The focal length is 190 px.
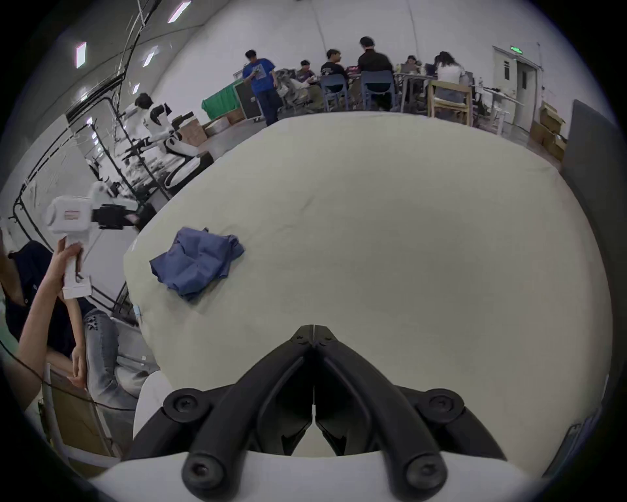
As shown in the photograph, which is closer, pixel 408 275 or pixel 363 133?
pixel 408 275

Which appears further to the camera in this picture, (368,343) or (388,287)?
(388,287)

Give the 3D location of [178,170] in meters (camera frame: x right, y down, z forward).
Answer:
(-1.736, -1.047, 1.832)

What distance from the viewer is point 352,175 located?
0.477 meters

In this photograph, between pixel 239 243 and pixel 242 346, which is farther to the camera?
pixel 239 243

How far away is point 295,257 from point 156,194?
4.378 metres

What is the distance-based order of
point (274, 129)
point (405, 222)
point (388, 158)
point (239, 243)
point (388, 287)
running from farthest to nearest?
1. point (274, 129)
2. point (388, 158)
3. point (239, 243)
4. point (405, 222)
5. point (388, 287)

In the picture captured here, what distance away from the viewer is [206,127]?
5.391m

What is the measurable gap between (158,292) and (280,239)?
37.2 centimetres

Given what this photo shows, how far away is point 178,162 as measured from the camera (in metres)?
2.314

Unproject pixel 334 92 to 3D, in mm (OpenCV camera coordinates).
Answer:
(364, -2712, 2417)

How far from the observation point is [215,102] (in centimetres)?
587.4

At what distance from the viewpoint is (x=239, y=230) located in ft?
1.435

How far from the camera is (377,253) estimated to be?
1.014ft

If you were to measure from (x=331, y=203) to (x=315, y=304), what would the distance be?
241 millimetres

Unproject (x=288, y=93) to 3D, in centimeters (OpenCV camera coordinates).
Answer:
(-49.1, -312.4, 280.7)

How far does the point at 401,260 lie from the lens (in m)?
0.289

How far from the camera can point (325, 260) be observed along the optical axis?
32.4cm

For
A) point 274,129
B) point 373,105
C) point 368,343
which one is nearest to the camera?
point 368,343

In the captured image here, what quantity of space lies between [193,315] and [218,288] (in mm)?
80

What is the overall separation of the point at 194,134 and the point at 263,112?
2.847 metres

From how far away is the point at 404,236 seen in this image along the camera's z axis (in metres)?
0.318

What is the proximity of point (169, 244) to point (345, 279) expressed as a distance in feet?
1.886
